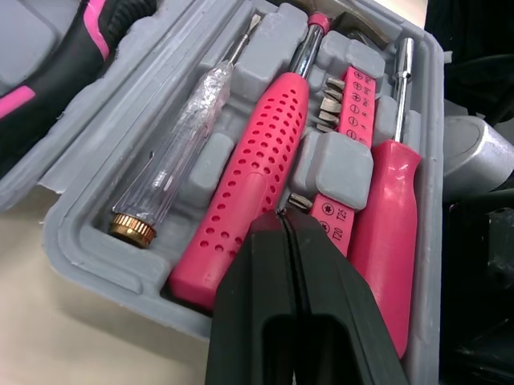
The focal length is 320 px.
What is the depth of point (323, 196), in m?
0.112
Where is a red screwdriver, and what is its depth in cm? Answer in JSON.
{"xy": [389, 240], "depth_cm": 10.7}
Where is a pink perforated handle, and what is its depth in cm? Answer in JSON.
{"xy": [257, 177], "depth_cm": 10.7}
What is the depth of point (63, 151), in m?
0.092
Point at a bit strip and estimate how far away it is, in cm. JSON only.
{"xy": [348, 113], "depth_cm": 13.6}
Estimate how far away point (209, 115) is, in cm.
11.9
